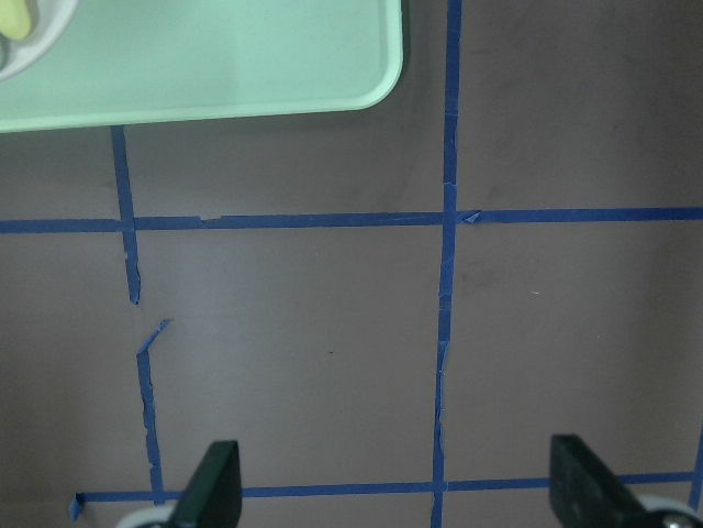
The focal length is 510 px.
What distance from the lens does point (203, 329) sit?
0.403 m

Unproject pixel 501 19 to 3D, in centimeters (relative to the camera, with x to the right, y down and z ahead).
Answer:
(10.4, -17.2, 35.5)

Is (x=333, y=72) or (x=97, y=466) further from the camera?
(x=97, y=466)

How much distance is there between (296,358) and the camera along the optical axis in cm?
41.3

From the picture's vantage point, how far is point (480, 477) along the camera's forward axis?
1.474ft

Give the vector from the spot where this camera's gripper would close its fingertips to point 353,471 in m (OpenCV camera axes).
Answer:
(-0.012, 0.120, 0.282)

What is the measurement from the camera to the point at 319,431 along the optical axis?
43.1 centimetres

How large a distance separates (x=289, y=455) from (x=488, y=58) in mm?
351

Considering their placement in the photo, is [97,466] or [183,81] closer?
[183,81]

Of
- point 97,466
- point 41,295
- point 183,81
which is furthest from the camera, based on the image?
point 97,466

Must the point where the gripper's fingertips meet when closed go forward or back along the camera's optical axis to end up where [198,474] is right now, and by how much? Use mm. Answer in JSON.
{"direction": "back", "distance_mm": 36}

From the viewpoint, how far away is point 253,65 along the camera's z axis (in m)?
0.354

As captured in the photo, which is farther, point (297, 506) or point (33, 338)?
point (297, 506)

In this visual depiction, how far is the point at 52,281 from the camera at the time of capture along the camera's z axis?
38.8 centimetres

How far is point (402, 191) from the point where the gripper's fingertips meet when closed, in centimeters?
25.1

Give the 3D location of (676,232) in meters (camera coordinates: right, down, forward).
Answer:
(0.254, -0.026, 0.400)

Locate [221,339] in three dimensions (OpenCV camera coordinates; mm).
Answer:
(-105, 58, 406)

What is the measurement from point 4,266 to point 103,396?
0.125m

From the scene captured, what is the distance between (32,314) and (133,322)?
0.077 meters

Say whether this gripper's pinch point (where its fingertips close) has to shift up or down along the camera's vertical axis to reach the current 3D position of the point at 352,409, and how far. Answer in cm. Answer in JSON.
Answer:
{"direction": "down", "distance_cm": 6.3}

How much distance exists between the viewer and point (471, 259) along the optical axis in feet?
1.307

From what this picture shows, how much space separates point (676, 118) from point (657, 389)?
224mm

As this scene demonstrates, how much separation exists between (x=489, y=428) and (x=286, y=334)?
0.631 ft

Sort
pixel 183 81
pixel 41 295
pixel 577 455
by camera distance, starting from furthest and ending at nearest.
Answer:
pixel 41 295, pixel 183 81, pixel 577 455

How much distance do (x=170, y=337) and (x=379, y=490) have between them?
22.3 cm

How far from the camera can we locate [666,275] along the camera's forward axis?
409 millimetres

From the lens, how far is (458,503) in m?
0.455
